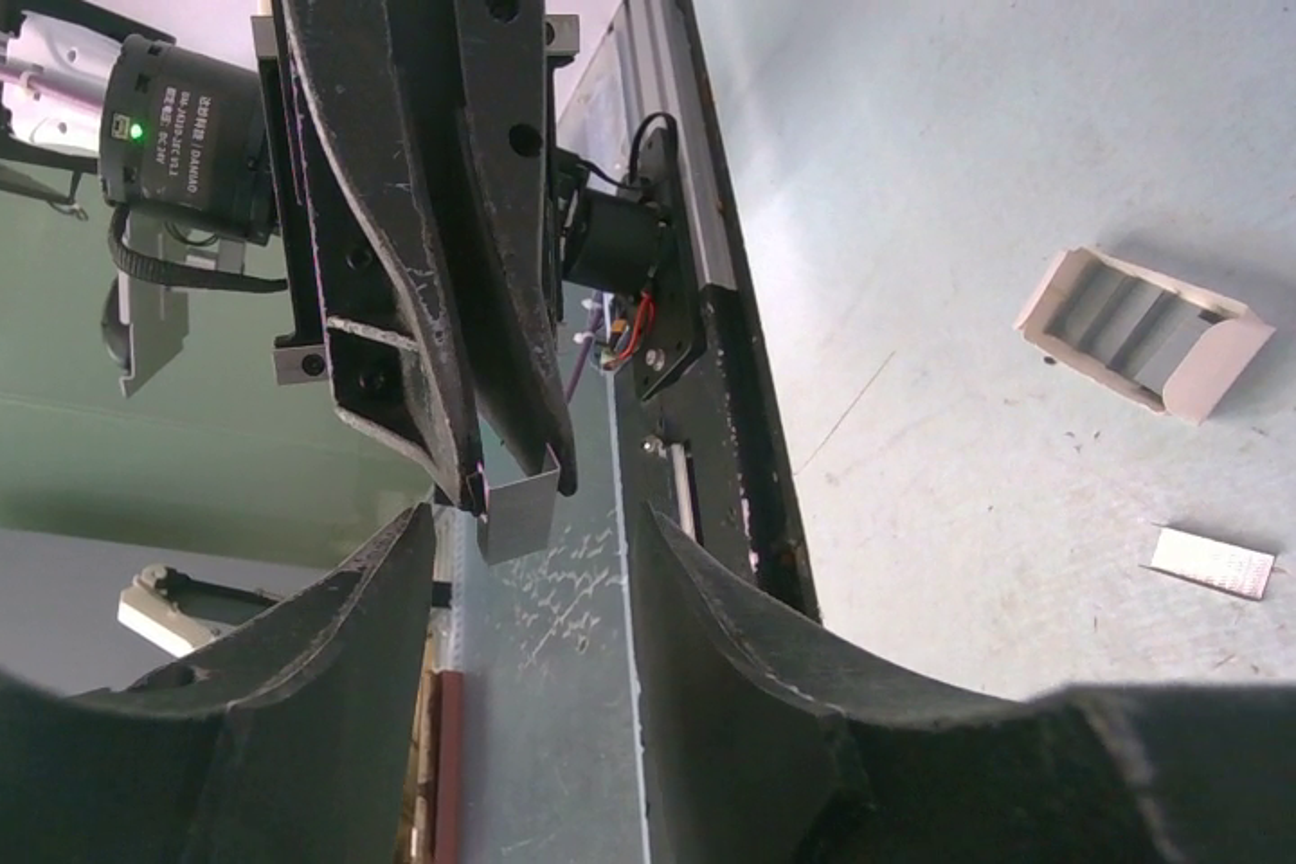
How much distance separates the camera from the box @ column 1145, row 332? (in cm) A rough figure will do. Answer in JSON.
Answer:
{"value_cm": 23}
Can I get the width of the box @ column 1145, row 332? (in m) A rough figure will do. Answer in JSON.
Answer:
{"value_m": 0.03}
